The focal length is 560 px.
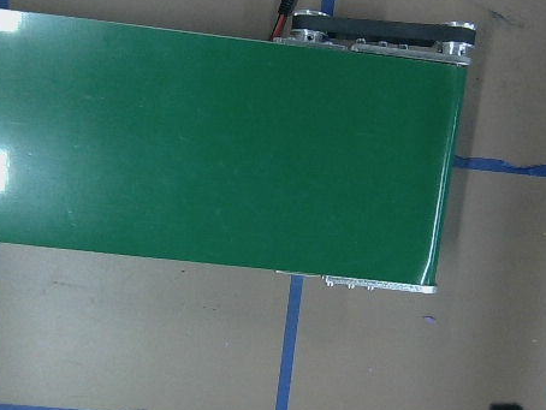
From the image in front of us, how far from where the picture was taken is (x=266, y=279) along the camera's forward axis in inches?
17.56

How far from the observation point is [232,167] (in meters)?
0.369

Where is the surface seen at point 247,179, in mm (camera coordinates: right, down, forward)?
(-17, -17, 370)

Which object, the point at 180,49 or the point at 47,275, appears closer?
the point at 180,49

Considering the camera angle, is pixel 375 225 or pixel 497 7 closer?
pixel 375 225

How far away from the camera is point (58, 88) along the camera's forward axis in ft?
1.179

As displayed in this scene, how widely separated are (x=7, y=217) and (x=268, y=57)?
7.90 inches

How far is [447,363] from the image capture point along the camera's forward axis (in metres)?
0.462

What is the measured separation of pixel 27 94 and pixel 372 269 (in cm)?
25.4

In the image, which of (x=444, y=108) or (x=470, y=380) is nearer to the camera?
(x=444, y=108)

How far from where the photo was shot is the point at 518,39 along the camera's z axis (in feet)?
1.405

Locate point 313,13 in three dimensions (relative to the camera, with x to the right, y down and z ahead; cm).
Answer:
(2.7, -12.9, 37.7)

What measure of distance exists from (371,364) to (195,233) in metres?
0.196

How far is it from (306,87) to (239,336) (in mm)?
209

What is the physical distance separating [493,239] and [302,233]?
0.176m

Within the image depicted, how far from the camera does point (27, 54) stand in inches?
14.02

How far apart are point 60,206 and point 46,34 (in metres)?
0.110

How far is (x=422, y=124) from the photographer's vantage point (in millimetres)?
367

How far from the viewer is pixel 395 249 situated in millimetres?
377

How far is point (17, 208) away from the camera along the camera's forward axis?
36.7cm

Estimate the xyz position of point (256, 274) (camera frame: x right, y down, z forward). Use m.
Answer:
(-0.013, 0.056, 0.445)
